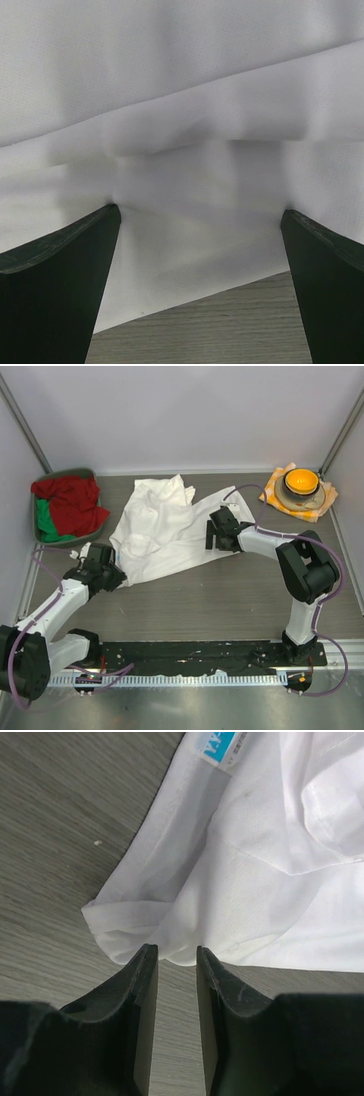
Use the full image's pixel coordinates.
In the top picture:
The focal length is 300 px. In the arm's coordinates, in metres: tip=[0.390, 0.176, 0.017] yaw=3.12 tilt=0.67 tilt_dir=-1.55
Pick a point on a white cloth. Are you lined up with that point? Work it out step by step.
White cloth: pixel (203, 114)
Where the gripper would land if it went straight down: (199, 217)
Offset right in the picture ≈ 0.002 m
Offset up in the picture ≈ 0.051 m
Picture right, in the arm's axes = (cos(yaw), sin(yaw)) = (cos(3.12), sin(3.12)) = (-1.000, 0.022)
Picture up, in the arm's axes = (-sin(yaw), cos(yaw)) = (-0.022, -1.000)
Move = offset right * picture right + offset up * picture up = 0.002 * (-1.000, 0.022) + 0.051 * (-0.022, -1.000) = (-0.003, -0.051) m
Goal = tip + move = (0.390, 0.176) + (-0.003, -0.051) = (0.387, 0.125) m
Length of the move = sqrt((-0.003)^2 + (-0.051)^2) = 0.051 m
Lined up (within 0.02 m)? 0.051 >= 0.02, so no
